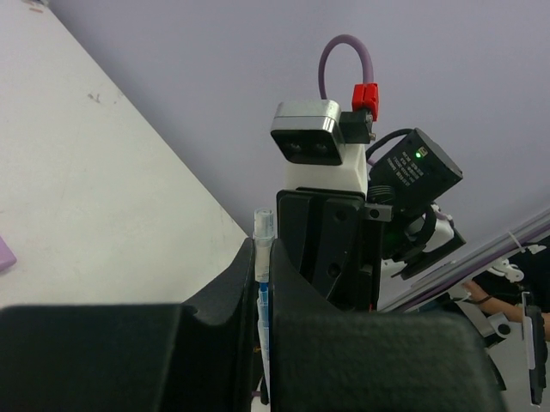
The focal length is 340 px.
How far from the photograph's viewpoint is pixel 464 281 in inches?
27.60

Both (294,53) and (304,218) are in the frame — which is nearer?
(304,218)

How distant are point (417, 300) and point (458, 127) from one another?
0.37 m

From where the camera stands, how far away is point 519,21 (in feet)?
1.85

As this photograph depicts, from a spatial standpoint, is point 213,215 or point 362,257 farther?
point 213,215

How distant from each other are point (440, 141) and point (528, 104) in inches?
6.17

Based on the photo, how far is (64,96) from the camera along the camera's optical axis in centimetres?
57.7

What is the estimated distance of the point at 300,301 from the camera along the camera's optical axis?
8.5 cm

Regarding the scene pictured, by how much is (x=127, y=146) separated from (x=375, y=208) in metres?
0.55

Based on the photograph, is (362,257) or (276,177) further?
(276,177)

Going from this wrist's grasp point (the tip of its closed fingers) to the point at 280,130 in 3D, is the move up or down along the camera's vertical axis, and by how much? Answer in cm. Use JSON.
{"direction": "up", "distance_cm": 7.2}

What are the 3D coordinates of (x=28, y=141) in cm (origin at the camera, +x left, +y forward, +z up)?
(35.3, 46.5, 9.5)

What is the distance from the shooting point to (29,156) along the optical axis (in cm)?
45.0

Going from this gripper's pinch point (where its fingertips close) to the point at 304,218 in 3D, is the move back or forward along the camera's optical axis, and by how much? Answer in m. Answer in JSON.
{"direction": "forward", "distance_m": 0.069}

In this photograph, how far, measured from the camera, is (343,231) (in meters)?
0.20

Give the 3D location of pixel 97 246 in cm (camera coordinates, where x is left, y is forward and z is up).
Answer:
(24.5, 44.6, -5.1)

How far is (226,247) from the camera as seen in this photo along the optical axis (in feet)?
2.20

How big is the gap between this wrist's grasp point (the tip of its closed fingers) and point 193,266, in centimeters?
44.5

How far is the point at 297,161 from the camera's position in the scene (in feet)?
0.76

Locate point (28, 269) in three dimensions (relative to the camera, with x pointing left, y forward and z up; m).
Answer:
(0.275, 0.362, -0.067)

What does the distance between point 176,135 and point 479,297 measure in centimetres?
77.6

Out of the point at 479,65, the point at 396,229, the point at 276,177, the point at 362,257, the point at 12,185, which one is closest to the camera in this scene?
the point at 362,257

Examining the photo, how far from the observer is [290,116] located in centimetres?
20.6

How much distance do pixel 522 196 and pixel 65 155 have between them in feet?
2.65

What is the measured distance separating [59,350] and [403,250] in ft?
1.04

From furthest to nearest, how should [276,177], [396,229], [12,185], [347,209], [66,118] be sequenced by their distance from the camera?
[276,177] → [66,118] → [12,185] → [396,229] → [347,209]

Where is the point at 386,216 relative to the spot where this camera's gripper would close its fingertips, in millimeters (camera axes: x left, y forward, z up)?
(-76, 65, 19)
